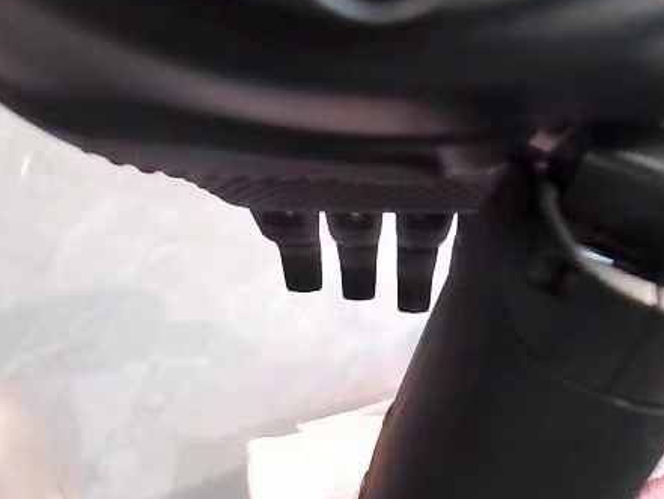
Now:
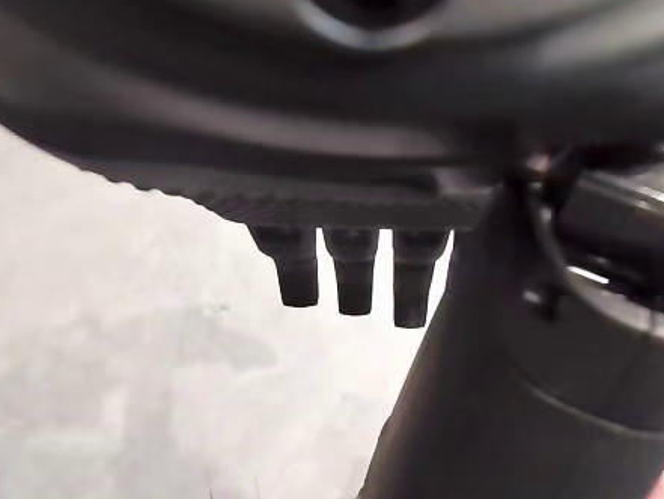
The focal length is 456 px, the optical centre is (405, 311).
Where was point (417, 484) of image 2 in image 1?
on the gripper
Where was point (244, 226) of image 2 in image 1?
moved
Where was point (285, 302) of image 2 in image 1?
moved
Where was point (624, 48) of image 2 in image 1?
moved
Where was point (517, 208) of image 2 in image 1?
on the gripper
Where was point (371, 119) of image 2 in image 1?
moved
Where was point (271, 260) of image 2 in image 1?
moved
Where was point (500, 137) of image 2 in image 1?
on the gripper
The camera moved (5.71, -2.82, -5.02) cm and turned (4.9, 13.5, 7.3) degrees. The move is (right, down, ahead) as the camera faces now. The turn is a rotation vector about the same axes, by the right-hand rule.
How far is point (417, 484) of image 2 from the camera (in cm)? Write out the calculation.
In image 1: it moves with the camera, so can't triangulate
Depth: about 7.3 cm
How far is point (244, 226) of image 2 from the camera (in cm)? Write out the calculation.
In image 1: it moved, so can't triangulate
Depth: about 5.4 cm
